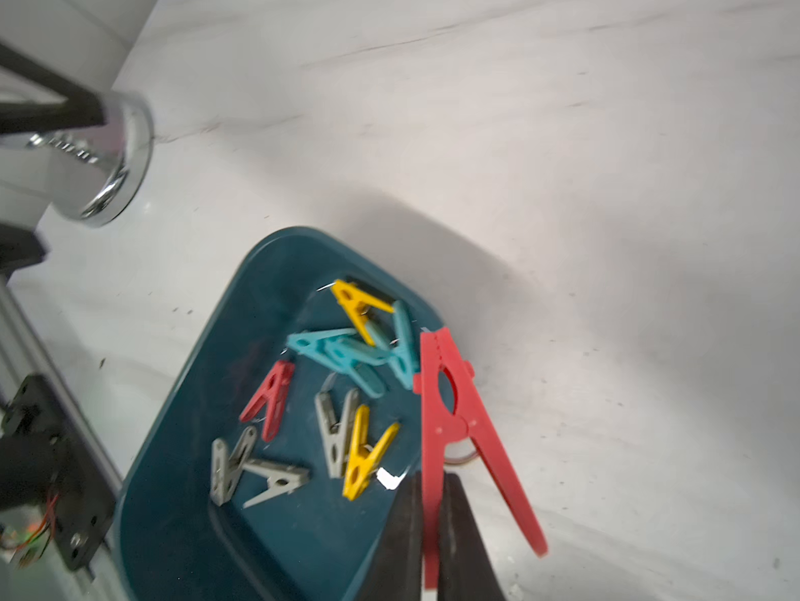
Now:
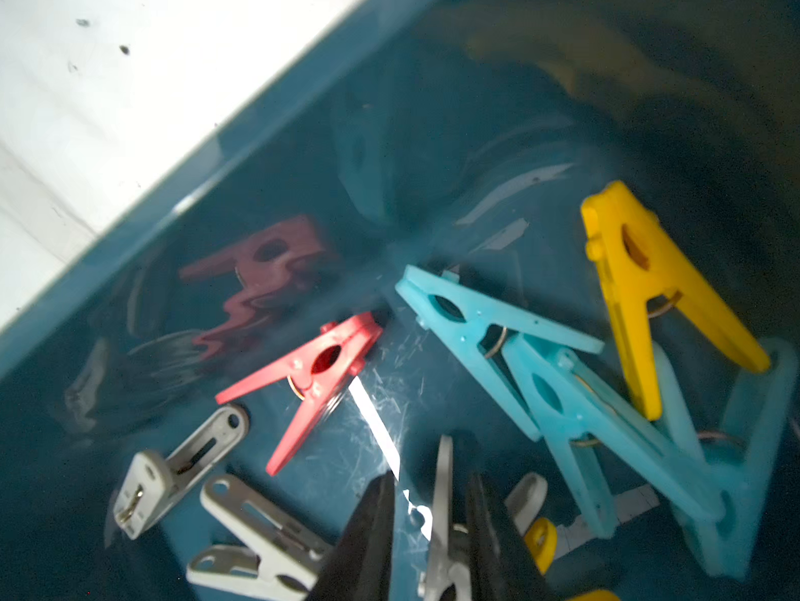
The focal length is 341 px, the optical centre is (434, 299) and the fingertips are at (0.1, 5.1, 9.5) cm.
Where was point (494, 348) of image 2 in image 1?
[321, 349]
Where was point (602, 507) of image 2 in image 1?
[368, 385]
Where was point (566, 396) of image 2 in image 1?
[343, 351]
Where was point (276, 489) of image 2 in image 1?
[273, 453]
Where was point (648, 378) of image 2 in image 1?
[366, 332]
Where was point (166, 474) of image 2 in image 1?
[228, 463]
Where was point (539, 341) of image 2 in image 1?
[332, 337]
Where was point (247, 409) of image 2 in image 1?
[255, 424]
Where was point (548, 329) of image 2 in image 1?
[335, 332]
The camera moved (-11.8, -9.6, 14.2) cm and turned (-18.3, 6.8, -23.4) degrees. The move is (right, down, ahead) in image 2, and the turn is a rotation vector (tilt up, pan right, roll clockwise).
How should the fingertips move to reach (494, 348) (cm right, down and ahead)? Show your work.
In image 1: (321, 349)
Lens distortion: small
With the camera's turn undone = (321, 349) rotated by (18.3, -6.8, 23.4) degrees = (282, 180)
Parallax in x = 282 − 494 = -212 px
Pixels from centre = 282 − 434 = -152 px
Depth = (focal length × move right − pixels from centre × move ahead) ÷ parallax = (341 × (-11.8) − (-152) × 14.2) ÷ (-212) = (-4023.8 − (-2158.4)) ÷ (-212) = -1865.4 ÷ (-212) = 8.8 cm
Right of the camera = (x − centre x) × depth ÷ focal length = (494 − 434) × 8.8 ÷ 341 = 1.5 cm
Down from the camera = (y − centre y) × depth ÷ focal length = (348 − 299) × 8.8 ÷ 341 = 1.3 cm
Offset = (right, down, depth) − fingertips = (1.5, 1.3, 8.8) − (0.1, 5.1, 9.5) = (1.4, -3.8, -0.7) cm
Between the fingers? no
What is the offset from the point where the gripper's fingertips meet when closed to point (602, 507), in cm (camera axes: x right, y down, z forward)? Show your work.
In image 1: (368, 385)
Lens distortion: small
With the camera's turn undone = (368, 385) rotated by (18.3, -6.8, 23.4) degrees = (320, 236)
Parallax in x = 320 − 602 = -282 px
Pixels from centre = 320 − 434 = -114 px
Depth = (focal length × move right − pixels from centre × move ahead) ÷ parallax = (341 × (-11.8) − (-114) × 14.2) ÷ (-282) = (-4023.8 − (-1618.8)) ÷ (-282) = -2405 ÷ (-282) = 8.5 cm
Right of the camera ≈ 4.2 cm
Down from the camera ≈ 4.9 cm
Offset = (right, down, depth) − fingertips = (4.2, 4.9, 8.5) − (0.1, 5.1, 9.5) = (4.1, -0.2, -1.0) cm
Between the fingers? maybe
